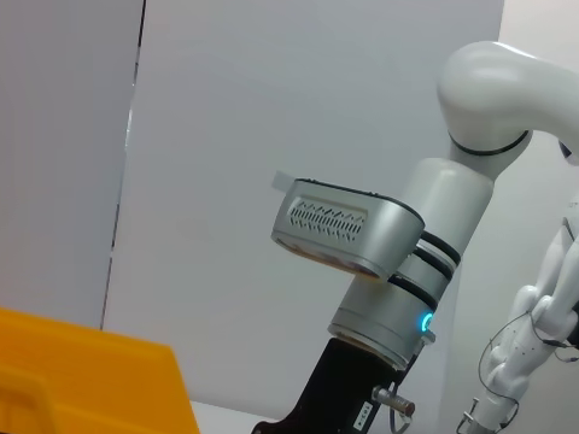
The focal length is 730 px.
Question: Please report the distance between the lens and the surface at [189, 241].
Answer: Approximately 86.0 centimeters.

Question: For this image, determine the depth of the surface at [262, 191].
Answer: Approximately 84.5 centimeters.

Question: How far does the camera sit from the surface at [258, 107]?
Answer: Approximately 84.7 centimeters.

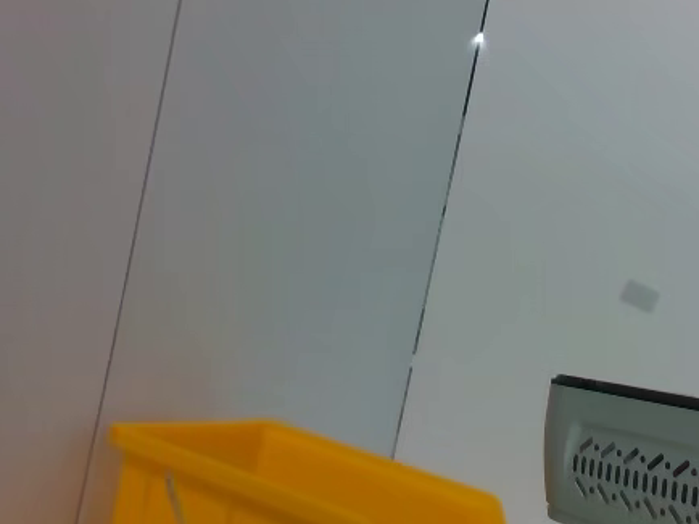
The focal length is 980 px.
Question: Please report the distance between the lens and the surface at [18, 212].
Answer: Approximately 51.8 centimeters.

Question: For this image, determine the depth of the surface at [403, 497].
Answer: Approximately 60.4 centimeters.

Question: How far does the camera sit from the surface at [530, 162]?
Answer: Approximately 91.4 centimeters.

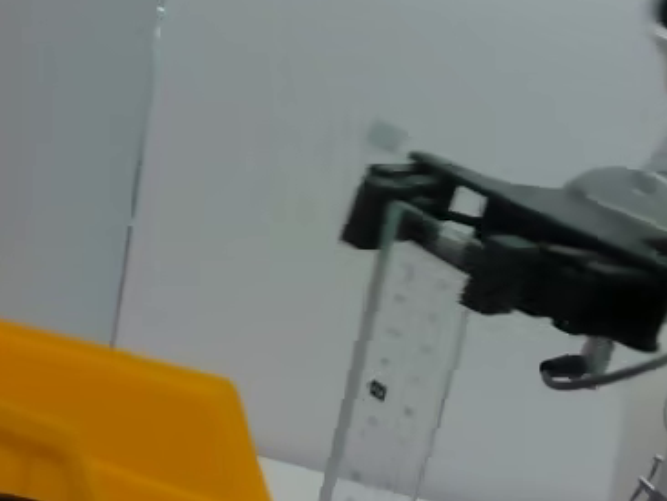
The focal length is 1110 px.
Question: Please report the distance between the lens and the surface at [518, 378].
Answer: Approximately 86.1 centimeters.

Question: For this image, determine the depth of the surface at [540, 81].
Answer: Approximately 84.4 centimeters.

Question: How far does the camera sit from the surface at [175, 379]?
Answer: Approximately 58.0 centimeters.

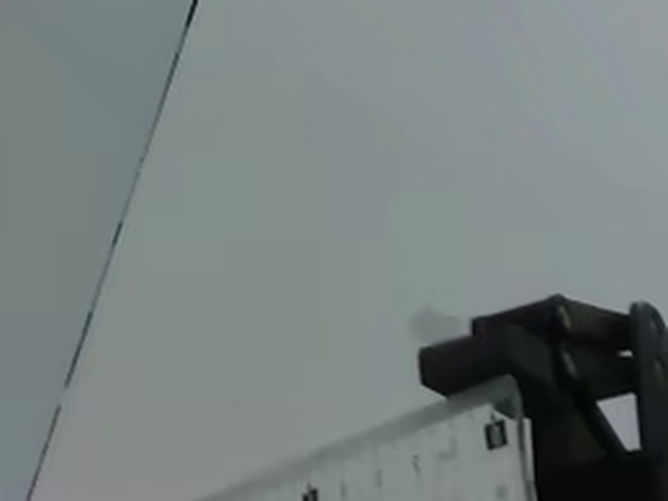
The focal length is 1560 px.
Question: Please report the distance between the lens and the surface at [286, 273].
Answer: Approximately 90.1 centimeters.

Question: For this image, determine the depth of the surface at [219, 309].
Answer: Approximately 90.6 centimeters.

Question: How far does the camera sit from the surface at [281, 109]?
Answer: Approximately 91.4 centimeters.

